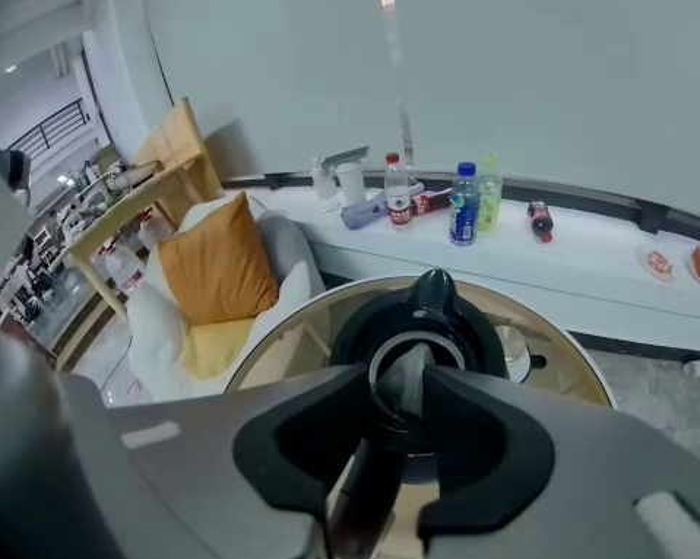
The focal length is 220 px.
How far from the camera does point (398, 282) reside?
434mm

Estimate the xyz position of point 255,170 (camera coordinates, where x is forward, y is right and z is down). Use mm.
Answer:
(1143, -553, -596)

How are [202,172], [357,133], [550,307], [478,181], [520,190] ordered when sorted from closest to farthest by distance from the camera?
[478,181] → [550,307] → [520,190] → [357,133] → [202,172]

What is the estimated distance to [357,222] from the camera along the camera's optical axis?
692 millimetres

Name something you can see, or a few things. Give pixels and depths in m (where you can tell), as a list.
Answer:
- grey tea bag (399, 384)
- cup (515, 349): 0.212 m
- teapot (433, 313)

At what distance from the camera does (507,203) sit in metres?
0.57

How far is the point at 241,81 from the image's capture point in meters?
0.75

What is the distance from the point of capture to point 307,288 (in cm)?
69.0

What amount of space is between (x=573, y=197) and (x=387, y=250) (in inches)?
25.55

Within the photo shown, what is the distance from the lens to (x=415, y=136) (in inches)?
22.63

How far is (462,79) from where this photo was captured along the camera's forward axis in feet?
1.26

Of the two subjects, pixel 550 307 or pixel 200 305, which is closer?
pixel 550 307

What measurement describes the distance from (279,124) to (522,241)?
1026 millimetres

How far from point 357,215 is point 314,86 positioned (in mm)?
500

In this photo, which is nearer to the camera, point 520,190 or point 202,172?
point 520,190

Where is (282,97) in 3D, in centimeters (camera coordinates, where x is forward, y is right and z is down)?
(71.6, -30.1, -70.8)

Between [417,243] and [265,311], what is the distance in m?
0.54

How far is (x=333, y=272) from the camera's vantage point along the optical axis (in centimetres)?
98.0
